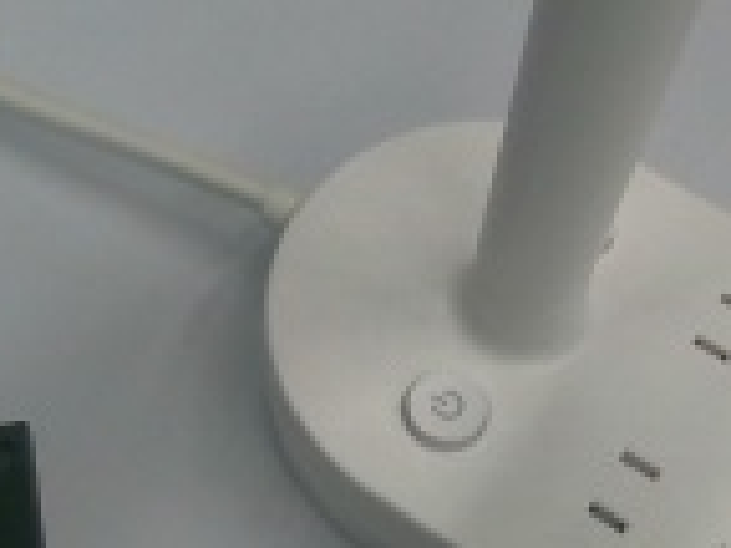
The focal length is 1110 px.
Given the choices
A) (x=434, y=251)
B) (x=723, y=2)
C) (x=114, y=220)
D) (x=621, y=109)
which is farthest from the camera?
(x=723, y=2)

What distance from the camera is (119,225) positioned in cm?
26.4

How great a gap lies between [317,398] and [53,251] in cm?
8.5

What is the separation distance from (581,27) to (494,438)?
0.276ft

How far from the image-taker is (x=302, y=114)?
28.7 centimetres

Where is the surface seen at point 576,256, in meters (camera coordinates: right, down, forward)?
(0.036, -0.003, 0.189)

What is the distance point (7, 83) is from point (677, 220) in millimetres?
160

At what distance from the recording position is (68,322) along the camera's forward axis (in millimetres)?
249

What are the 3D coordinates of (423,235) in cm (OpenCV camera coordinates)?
(1.2, -0.7, 22.9)

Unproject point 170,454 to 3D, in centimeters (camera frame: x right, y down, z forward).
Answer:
(-4.1, 3.8, 23.2)

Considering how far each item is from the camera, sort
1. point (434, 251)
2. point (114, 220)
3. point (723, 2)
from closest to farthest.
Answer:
point (434, 251) → point (114, 220) → point (723, 2)

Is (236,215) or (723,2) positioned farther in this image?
(723,2)

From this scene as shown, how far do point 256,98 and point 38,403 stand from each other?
0.097 m

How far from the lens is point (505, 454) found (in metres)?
0.203

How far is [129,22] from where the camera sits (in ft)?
0.984

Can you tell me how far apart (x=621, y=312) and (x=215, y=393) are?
0.088 metres

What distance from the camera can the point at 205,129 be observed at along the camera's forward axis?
0.282 m

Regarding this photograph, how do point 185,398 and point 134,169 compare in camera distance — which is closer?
point 185,398

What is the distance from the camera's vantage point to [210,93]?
0.288 m

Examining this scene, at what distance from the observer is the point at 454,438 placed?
201mm

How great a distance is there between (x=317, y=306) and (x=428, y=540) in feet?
0.168

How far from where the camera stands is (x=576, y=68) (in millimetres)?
154
